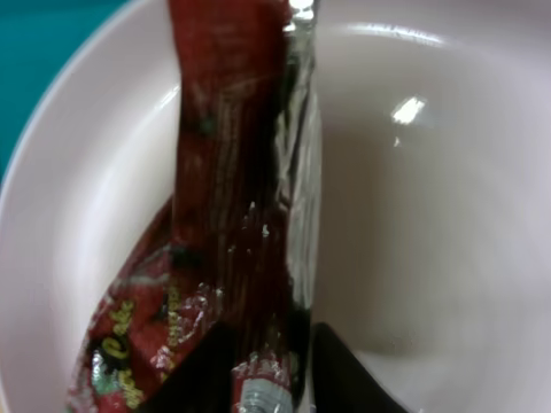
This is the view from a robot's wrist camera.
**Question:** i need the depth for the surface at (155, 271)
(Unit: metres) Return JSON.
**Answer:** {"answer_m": 0.091}

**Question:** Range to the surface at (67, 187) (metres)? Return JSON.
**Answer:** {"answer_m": 0.103}

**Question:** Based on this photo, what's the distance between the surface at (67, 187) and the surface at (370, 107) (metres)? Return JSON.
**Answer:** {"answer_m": 0.085}

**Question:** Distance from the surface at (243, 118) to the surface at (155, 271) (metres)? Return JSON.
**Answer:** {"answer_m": 0.043}

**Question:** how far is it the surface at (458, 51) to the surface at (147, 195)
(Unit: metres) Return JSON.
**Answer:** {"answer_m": 0.087}

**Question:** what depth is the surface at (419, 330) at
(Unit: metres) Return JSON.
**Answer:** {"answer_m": 0.102}

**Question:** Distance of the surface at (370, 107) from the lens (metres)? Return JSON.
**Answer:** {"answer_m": 0.096}

